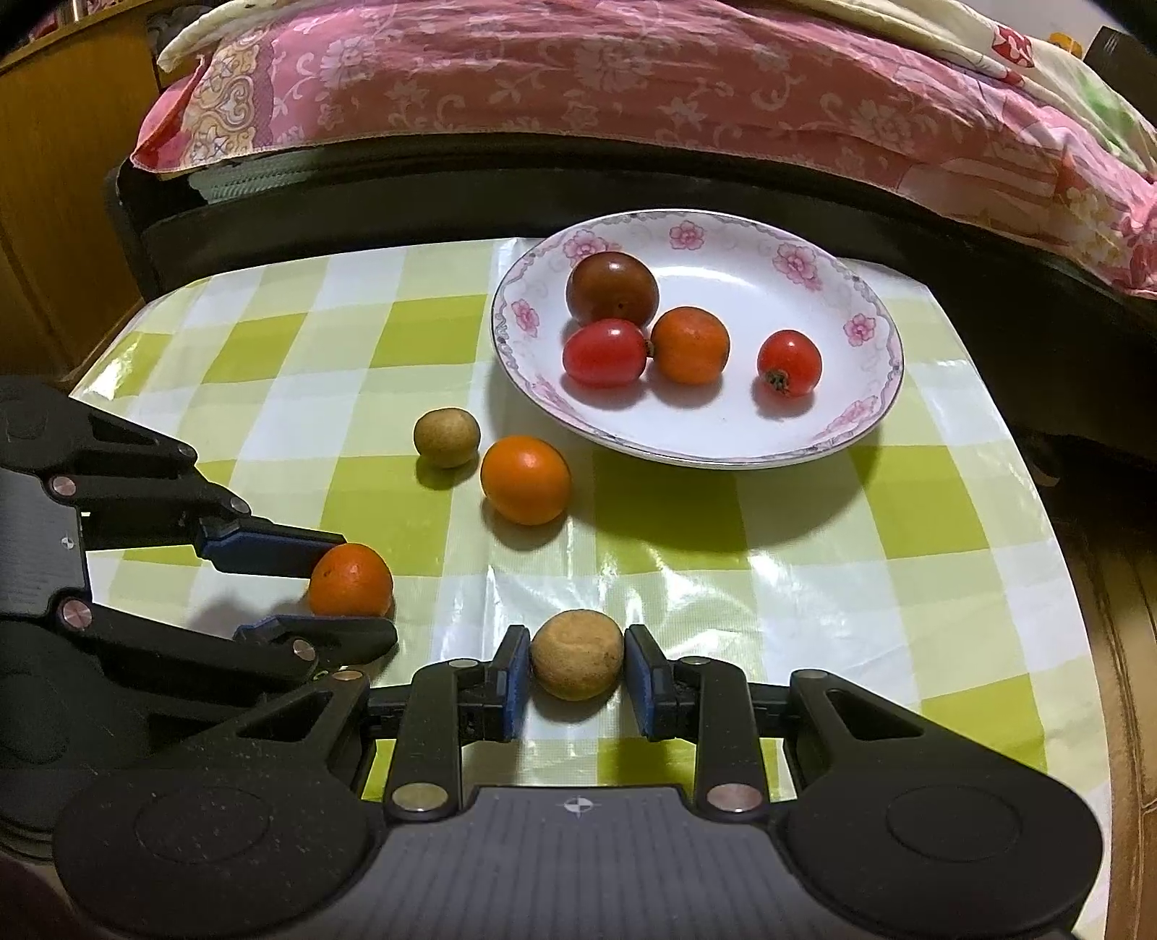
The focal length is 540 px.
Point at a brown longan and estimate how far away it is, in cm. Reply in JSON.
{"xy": [575, 655], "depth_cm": 13.7}
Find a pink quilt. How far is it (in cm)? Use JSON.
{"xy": [578, 65], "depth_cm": 22.4}
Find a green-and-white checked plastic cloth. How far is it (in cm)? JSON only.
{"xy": [348, 348], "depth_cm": 25.6}
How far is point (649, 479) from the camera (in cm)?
20.7
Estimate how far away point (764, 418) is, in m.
0.214
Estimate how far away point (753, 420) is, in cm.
21.3
